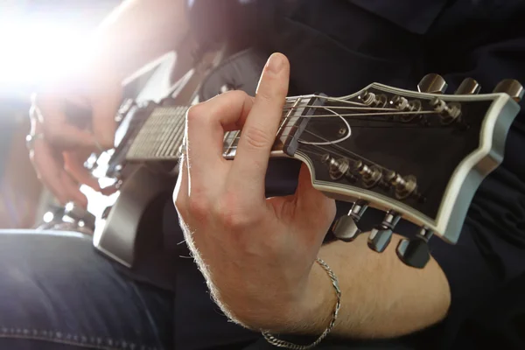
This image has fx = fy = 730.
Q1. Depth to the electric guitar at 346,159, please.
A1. The electric guitar at 346,159 has a depth from the camera of 92.2 centimetres.

